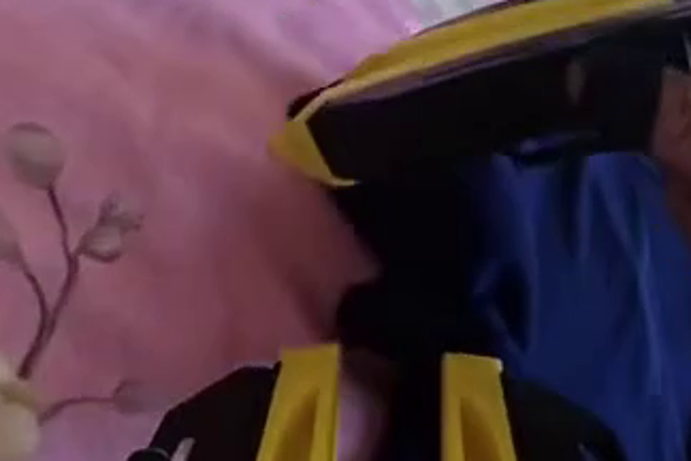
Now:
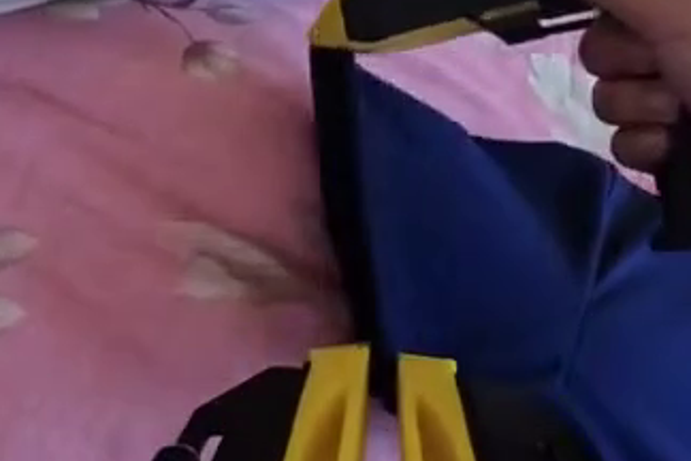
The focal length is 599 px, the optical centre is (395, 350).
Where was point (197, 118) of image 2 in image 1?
out of view
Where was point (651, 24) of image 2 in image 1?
moved
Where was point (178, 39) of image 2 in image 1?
out of view
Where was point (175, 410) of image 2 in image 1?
out of view
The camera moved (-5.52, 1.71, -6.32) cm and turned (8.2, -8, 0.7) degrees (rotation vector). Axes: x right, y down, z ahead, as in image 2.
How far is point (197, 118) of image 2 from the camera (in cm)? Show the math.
In image 1: out of view, so can't triangulate
Depth by eye ≈ 24.3 cm
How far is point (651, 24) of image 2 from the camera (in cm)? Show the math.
In image 1: it moved, so can't triangulate
Depth by eye ≈ 15.6 cm
